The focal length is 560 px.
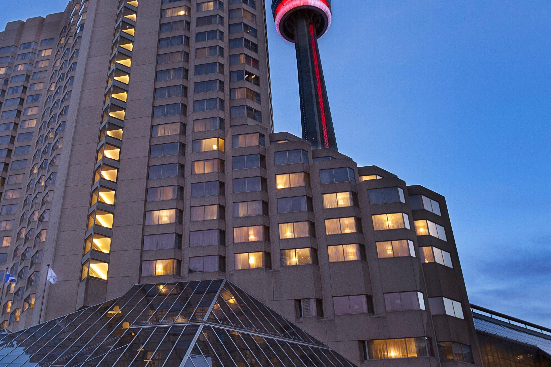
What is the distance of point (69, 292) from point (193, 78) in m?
34.3

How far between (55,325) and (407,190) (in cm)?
4013

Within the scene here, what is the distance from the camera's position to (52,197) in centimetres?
7400

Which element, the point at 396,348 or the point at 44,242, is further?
the point at 44,242

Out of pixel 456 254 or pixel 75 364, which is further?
pixel 456 254

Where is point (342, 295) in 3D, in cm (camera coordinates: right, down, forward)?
(674, 1174, 5869)

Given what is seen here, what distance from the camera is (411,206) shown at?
209ft

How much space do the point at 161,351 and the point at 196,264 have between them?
1033 inches

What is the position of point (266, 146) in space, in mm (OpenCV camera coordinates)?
(-1363, -4440, 70858)

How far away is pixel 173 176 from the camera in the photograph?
69.4 m

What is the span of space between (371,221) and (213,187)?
1944 cm

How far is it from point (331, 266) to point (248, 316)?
13109 mm

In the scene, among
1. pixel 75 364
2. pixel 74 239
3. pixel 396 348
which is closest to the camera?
pixel 75 364

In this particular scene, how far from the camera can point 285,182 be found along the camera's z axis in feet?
221

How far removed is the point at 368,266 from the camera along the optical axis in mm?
59890

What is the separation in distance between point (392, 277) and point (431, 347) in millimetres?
7584

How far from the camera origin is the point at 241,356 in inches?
1590

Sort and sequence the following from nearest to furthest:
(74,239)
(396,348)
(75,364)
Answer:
1. (75,364)
2. (396,348)
3. (74,239)

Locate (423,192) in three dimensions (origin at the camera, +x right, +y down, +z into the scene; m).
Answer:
(16.42, 1.24, 65.75)

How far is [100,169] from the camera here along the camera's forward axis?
69.2m

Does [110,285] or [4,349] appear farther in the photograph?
[110,285]

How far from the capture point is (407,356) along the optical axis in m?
54.4

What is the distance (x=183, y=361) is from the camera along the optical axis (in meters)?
35.3
